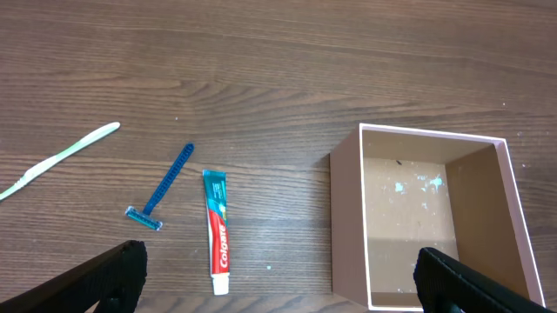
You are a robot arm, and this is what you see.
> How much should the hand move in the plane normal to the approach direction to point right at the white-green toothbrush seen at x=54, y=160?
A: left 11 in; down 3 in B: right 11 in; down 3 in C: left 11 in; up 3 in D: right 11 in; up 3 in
A
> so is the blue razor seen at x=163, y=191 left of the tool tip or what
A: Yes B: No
A
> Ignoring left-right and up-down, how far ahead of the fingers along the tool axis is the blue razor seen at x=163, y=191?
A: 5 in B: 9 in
B
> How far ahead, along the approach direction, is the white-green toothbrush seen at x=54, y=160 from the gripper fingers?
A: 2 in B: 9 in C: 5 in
B
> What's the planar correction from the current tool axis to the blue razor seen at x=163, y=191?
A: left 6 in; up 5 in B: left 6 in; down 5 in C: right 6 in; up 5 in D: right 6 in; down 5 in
B
